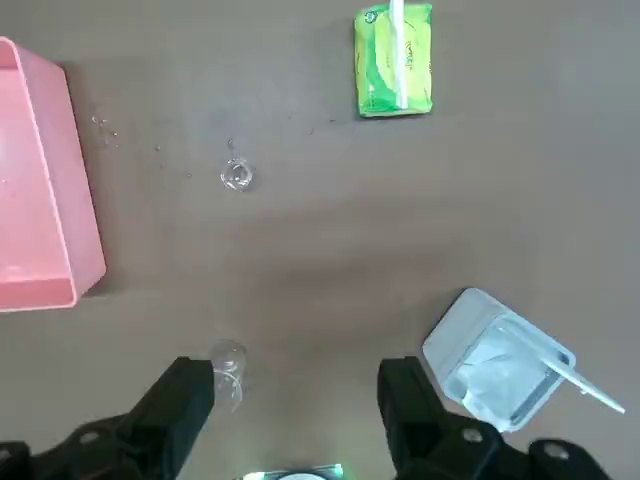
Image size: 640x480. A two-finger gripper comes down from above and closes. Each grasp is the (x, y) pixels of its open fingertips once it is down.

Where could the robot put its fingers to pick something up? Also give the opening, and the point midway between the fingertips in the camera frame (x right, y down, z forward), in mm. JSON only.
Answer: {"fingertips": [[538, 415], [585, 359]], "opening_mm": 87, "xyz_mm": [283, 171, 456]}

